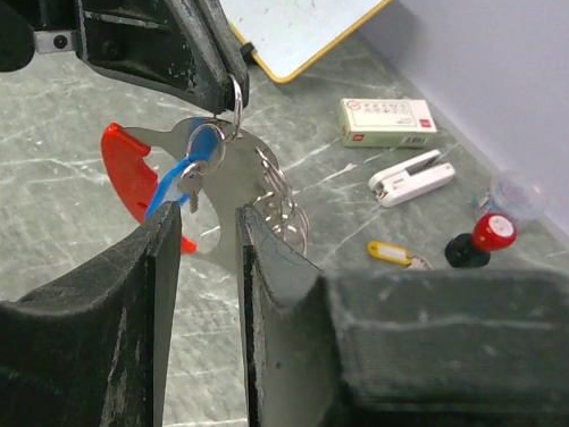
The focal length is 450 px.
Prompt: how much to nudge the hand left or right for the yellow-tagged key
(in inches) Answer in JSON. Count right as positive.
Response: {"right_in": 7.0}

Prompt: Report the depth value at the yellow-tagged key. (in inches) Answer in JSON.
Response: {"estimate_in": 19.0}

